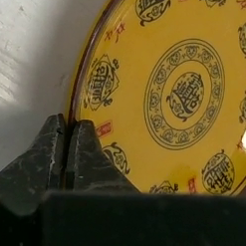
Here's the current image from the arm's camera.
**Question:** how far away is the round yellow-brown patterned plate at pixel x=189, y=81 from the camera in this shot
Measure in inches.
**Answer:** 7.4 inches

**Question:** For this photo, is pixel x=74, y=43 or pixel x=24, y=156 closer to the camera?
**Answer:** pixel x=24, y=156

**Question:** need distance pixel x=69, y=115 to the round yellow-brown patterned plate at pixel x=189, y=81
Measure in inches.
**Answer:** 2.9 inches

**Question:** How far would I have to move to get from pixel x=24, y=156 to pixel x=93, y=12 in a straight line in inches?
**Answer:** 3.3 inches

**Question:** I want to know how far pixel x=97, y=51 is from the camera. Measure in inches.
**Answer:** 5.9 inches

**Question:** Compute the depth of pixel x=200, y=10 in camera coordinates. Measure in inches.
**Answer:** 7.1 inches

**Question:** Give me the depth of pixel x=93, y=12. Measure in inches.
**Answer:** 6.4 inches

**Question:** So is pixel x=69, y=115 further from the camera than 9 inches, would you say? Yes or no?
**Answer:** no

